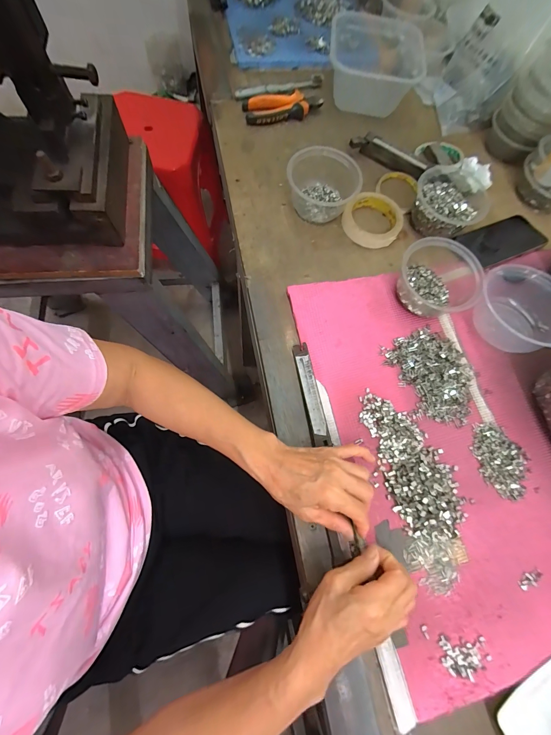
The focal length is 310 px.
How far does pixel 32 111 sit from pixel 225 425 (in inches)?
19.01

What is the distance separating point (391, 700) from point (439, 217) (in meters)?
0.616

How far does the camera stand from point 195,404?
35.4 cm

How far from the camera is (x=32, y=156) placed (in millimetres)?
384

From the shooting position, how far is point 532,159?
53.5cm

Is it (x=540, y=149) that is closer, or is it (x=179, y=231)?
(x=540, y=149)

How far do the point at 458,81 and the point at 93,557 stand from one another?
3.112ft

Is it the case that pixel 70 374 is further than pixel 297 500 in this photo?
No

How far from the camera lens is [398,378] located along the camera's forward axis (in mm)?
428

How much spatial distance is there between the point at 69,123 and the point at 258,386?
2.769 feet

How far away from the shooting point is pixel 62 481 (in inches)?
10.16

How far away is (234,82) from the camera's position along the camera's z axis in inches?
22.13

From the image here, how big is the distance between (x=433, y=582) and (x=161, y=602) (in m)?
0.390

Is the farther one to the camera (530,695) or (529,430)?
(529,430)

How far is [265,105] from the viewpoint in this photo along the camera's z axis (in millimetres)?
543

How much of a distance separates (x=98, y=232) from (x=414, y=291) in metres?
0.486

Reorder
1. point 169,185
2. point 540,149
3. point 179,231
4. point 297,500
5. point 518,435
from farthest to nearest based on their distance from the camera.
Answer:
point 169,185 → point 179,231 → point 540,149 → point 518,435 → point 297,500

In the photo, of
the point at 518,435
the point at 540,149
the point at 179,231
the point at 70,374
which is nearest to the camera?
the point at 70,374

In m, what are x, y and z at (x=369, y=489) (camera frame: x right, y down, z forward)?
(0.105, 0.135, 0.340)

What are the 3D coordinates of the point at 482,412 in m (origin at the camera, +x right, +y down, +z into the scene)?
(0.287, 0.062, 0.424)

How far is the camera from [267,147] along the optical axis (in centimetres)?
54.0

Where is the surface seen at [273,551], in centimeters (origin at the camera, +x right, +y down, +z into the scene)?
(-0.4, 30.9, 51.3)

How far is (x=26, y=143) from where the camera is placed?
38.9 cm
